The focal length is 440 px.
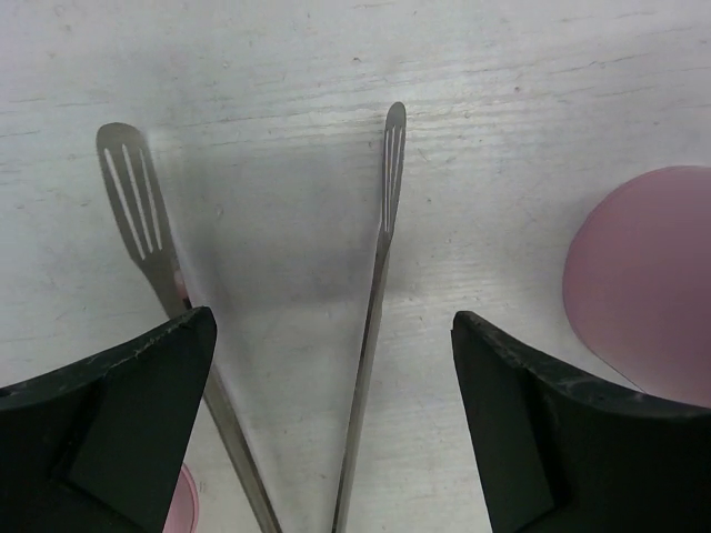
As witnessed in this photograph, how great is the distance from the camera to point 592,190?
0.20 m

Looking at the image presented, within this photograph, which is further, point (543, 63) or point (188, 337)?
point (543, 63)

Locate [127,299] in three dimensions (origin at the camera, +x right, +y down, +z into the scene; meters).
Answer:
(-0.108, 0.014, 0.213)

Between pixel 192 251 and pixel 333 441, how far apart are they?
12.4 cm

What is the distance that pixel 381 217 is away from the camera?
206 millimetres

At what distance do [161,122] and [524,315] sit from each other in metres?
0.20

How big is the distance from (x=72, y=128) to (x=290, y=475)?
204mm

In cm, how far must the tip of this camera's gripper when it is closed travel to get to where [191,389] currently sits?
4.9

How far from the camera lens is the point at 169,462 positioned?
0.12 metres

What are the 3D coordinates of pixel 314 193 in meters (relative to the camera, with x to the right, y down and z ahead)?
(-0.015, -0.036, 0.203)

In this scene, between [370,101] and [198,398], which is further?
[370,101]

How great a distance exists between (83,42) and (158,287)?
0.11 m

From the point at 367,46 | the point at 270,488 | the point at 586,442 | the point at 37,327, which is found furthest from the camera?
the point at 270,488

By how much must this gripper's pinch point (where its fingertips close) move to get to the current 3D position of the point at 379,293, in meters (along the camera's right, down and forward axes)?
(0.021, -0.005, 0.065)

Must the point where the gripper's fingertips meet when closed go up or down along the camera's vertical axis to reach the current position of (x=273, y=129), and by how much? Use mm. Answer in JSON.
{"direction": "up", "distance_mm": 80}

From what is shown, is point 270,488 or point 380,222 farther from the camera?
point 270,488

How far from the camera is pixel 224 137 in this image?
0.20 meters

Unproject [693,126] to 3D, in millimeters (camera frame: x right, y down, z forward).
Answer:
(159, -67, 198)

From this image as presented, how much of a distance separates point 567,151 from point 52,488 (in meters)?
0.22

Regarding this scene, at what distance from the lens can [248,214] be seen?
0.20 meters

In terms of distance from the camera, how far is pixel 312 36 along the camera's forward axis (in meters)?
0.19

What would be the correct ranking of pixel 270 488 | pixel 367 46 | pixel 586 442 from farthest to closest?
pixel 270 488 → pixel 367 46 → pixel 586 442

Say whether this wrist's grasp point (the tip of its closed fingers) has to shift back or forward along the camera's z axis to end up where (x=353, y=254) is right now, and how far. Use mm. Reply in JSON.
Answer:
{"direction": "forward", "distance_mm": 60}

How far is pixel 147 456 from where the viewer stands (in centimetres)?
10.4

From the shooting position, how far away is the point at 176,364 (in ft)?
0.40

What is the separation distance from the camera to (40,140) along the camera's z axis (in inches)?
7.66

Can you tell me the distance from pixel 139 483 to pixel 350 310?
5.12 inches
